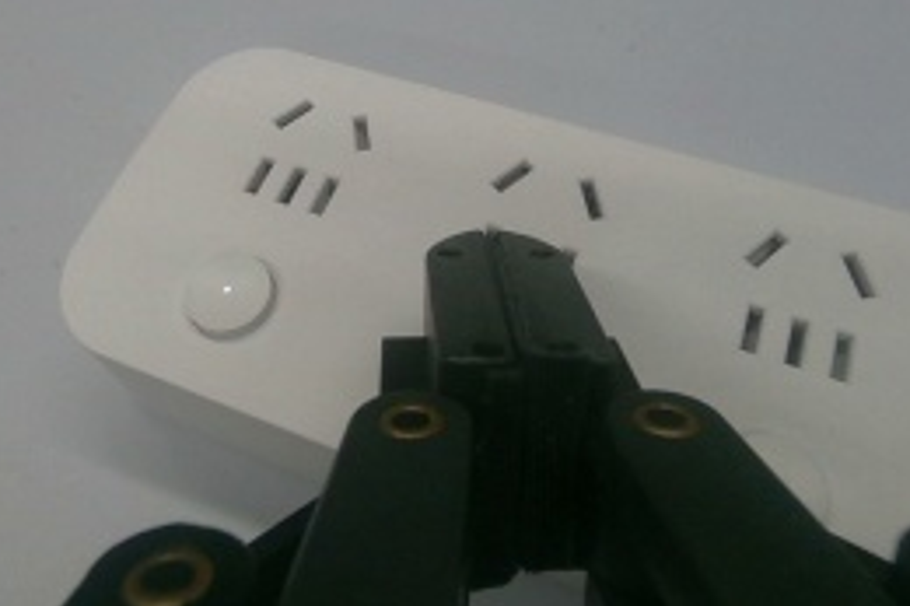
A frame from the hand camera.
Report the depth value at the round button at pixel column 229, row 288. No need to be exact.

About 0.12 metres.

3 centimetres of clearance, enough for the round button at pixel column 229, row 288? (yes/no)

yes

